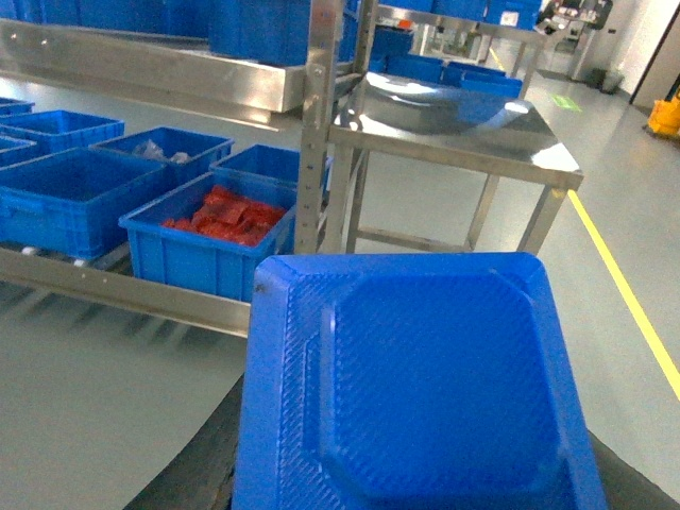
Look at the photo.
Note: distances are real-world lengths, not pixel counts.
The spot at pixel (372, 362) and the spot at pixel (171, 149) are 200 centimeters apart.
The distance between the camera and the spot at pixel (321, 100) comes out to 85 centimeters.
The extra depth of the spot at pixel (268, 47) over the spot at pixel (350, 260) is 107 centimeters.
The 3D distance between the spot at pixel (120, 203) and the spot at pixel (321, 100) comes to 68 centimeters.
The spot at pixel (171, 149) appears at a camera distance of 184 centimeters.
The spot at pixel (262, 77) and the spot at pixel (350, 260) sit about 74 centimeters from each other.
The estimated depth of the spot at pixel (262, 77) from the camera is 72 centimeters.
